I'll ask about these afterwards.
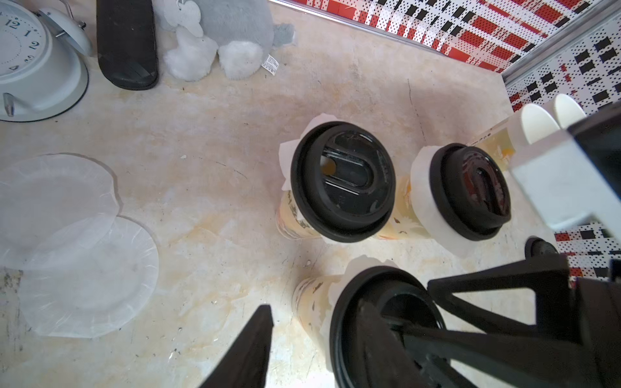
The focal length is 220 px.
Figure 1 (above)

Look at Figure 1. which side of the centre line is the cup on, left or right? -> right
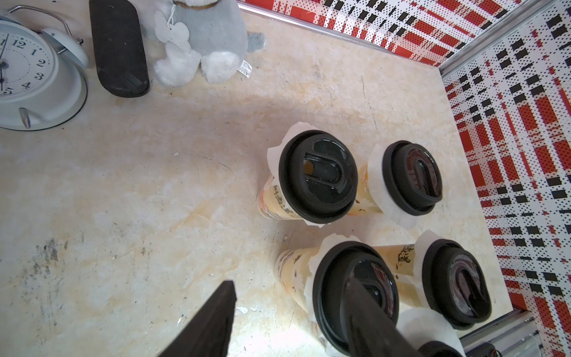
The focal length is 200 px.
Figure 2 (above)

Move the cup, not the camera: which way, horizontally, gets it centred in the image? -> left
